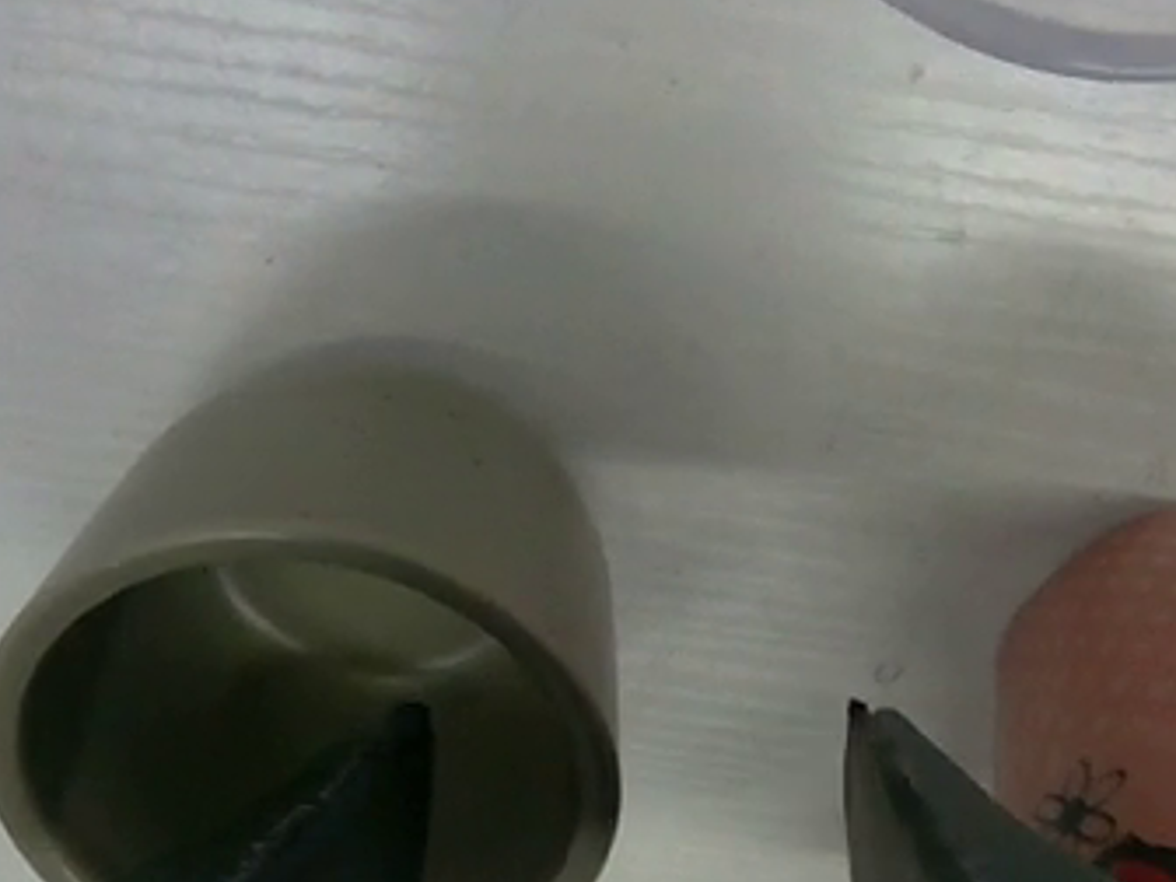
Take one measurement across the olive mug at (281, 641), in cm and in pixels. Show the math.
Physical size ≈ 5.5 cm
Endpoints: (47, 577), (617, 733)
Size in the image = √((617 - 47)² + (733 - 577)²) = 591 px
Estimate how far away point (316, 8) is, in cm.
14.8
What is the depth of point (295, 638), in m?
0.185
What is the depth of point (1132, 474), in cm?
18.3
